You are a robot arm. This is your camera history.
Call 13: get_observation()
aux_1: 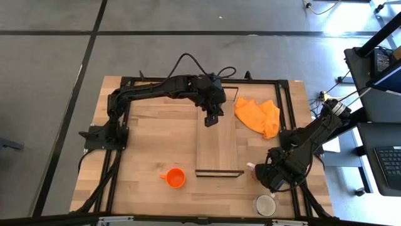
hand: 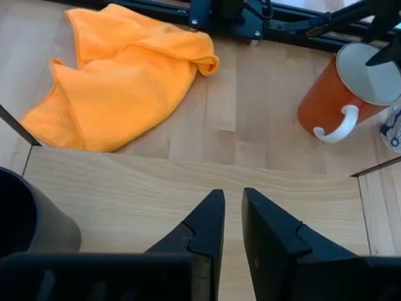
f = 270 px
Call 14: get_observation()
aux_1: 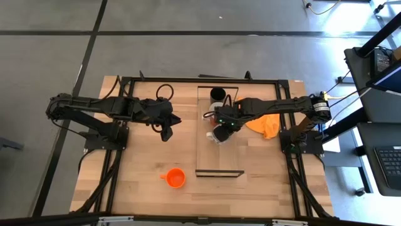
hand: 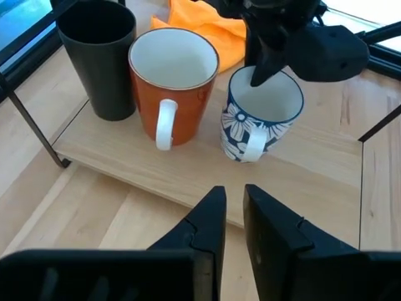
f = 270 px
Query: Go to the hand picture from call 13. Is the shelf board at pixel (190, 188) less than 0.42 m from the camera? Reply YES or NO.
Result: YES.
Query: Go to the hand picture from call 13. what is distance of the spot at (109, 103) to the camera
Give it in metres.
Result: 0.360 m.
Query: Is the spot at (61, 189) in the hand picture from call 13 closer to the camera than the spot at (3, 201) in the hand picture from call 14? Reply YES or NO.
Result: YES.
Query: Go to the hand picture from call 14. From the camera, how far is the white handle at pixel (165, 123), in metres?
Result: 0.261 m.
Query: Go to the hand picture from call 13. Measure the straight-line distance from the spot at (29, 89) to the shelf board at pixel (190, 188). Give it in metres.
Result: 0.268 m.
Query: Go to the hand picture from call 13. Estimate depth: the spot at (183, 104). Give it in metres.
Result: 0.407 m.
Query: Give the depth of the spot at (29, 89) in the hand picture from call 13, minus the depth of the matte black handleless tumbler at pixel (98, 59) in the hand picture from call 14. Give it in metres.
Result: 0.108 m.
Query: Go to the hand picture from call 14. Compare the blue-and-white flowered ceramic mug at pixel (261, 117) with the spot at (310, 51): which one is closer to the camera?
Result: The spot at (310, 51).
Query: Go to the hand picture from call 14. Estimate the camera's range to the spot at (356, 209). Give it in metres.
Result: 0.353 m.
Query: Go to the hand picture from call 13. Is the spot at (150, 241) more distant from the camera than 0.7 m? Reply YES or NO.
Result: NO.
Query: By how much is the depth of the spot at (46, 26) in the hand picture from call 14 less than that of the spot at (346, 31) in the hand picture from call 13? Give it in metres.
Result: 0.252 m.
